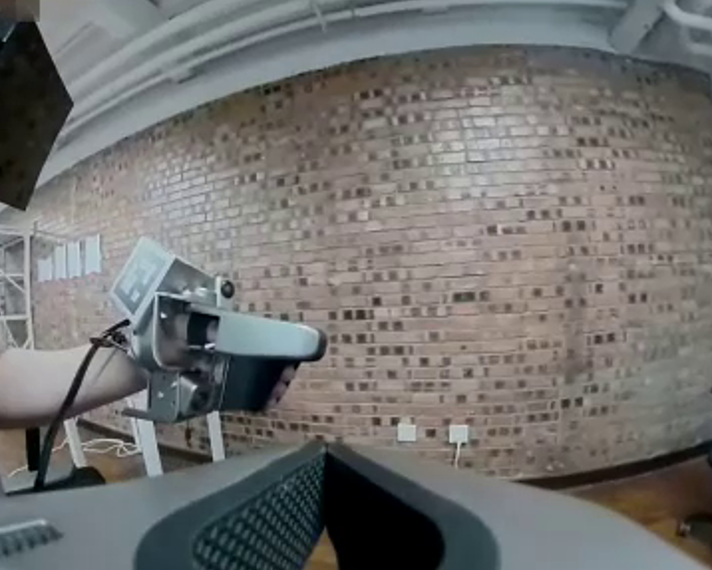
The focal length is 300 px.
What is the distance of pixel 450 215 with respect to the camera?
52.03 inches

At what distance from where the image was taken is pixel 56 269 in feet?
6.103

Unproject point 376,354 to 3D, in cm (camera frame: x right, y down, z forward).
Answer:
(10.0, 32.7, 138.5)

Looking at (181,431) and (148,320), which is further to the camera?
(181,431)

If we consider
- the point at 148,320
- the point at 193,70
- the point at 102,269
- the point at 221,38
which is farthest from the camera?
the point at 102,269

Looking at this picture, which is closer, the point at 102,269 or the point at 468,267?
the point at 468,267

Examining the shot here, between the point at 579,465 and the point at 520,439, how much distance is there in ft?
1.285

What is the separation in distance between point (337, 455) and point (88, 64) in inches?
113.62

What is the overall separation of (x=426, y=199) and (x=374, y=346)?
72.2 centimetres

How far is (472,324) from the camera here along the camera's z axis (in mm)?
1308

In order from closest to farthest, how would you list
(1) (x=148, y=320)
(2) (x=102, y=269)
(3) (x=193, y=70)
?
(1) (x=148, y=320)
(3) (x=193, y=70)
(2) (x=102, y=269)

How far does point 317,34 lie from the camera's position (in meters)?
1.383

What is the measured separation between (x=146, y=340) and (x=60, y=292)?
2.860 metres

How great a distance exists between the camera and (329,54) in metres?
1.391

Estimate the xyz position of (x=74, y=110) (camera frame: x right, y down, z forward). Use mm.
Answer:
(-1912, -1236, 1379)

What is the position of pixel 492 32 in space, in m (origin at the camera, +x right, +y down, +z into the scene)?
(0.740, -1.321, 1.243)

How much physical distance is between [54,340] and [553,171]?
3.769m

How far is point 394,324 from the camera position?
1.371 m

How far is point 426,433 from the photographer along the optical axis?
1340mm

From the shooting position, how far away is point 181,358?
0.641 feet

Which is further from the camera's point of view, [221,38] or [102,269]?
[102,269]

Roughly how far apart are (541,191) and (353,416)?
1.390 meters

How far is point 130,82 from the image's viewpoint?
4.292 feet
